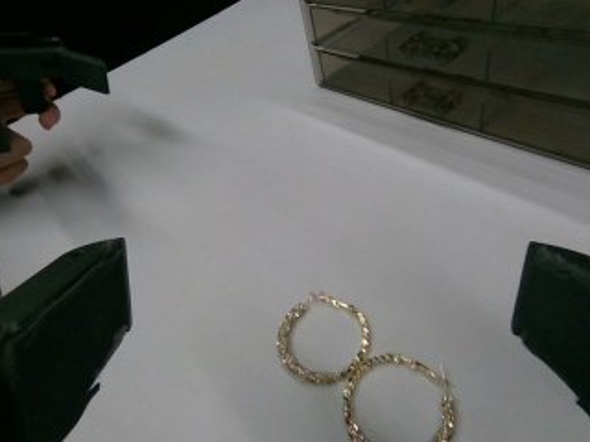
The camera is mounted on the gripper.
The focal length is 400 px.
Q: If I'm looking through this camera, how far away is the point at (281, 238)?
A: 0.242 m
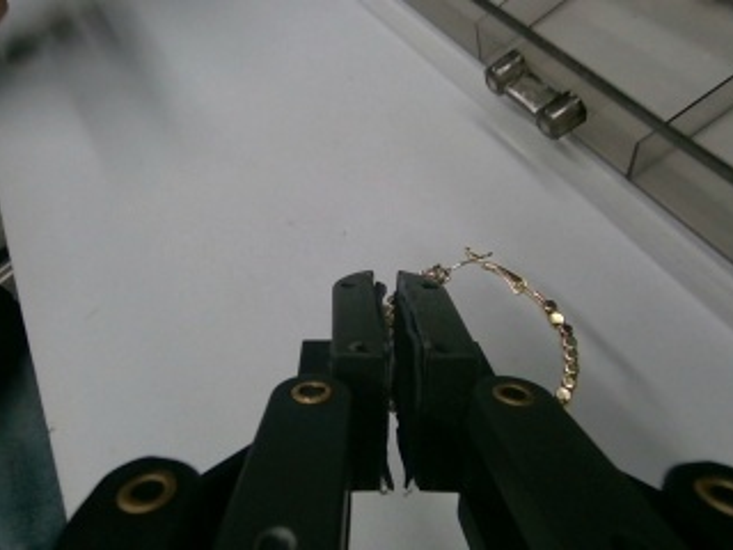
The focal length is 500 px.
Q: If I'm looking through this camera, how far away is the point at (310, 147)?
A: 0.198 m
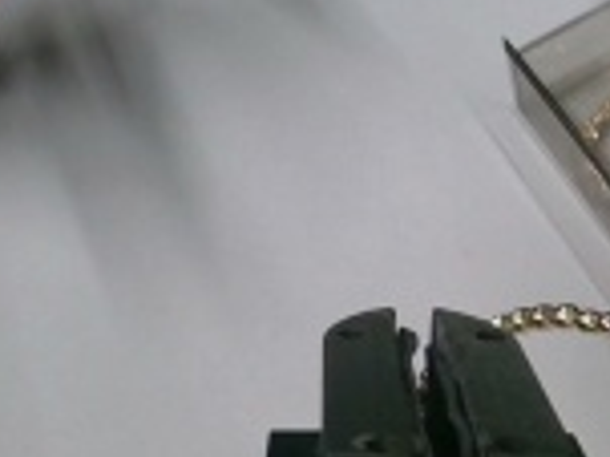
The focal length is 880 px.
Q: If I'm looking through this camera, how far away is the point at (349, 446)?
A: 0.077 m
